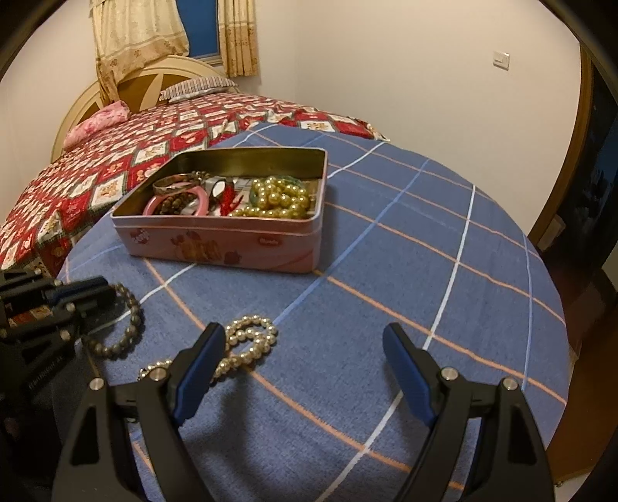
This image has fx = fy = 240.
the surface at 119,166 camera range = 376 mm
Distance (the surface at 119,166, the surface at 383,119) = 1553 mm
the surface at 329,412 distance from lens = 111 mm
depth reading for the surface at 383,119 = 1325 mm
